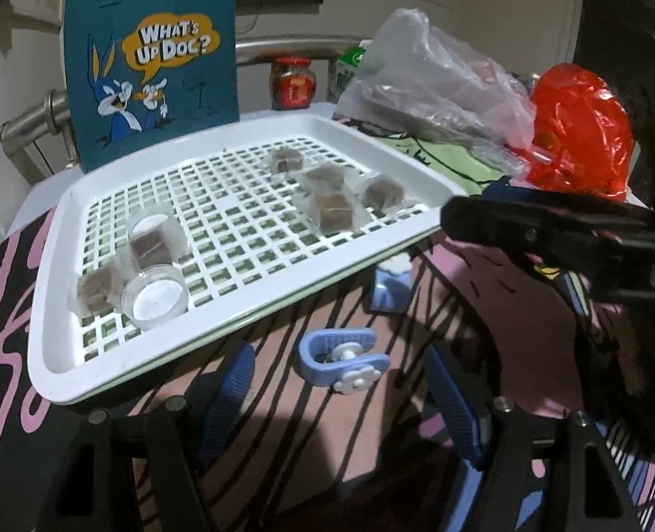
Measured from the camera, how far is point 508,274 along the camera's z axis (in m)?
0.200

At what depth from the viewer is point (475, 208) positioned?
0.102 metres

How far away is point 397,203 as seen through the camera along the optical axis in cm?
22.0

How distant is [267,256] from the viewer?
18.6cm

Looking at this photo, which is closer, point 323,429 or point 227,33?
point 323,429

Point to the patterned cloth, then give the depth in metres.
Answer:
(296, 422), 0.123 metres

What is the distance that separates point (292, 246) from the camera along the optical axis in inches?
7.56

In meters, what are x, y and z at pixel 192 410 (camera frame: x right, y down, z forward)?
(-0.040, 0.042, 0.072)

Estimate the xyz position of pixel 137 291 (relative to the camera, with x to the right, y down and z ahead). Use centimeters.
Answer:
(-11.5, 1.5, 15.0)

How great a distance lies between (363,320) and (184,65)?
16.78 inches

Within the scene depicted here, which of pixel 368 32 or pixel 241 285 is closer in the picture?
pixel 241 285

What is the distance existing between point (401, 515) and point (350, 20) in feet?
7.180

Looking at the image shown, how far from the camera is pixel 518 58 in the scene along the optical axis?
152.1 cm

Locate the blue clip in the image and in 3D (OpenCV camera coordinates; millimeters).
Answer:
(341, 358), at (6, 44, 134)

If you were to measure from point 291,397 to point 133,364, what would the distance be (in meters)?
0.076

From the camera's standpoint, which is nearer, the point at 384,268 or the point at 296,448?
the point at 296,448

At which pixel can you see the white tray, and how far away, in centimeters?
(229,322), 11.9 centimeters

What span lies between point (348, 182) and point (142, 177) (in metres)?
0.224

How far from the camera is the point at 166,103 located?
33.8 cm

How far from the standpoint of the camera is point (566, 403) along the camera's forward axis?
11.9 centimetres
